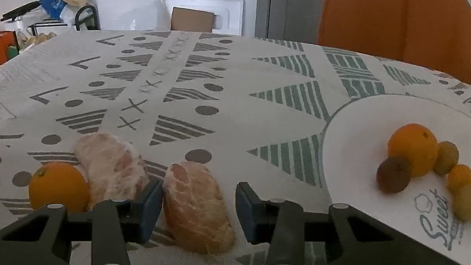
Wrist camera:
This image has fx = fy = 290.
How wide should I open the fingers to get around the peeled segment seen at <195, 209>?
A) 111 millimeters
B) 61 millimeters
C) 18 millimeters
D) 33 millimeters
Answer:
D
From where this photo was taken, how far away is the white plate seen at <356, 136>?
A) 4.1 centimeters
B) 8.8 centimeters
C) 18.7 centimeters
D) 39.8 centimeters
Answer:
C
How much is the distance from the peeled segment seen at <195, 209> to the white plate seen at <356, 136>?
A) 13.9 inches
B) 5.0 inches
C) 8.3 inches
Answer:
B
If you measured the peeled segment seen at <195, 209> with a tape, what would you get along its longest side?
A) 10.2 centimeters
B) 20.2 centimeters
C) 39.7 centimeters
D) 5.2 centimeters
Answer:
D
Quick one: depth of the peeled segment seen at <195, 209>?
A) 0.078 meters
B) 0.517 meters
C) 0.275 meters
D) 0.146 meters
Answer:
D
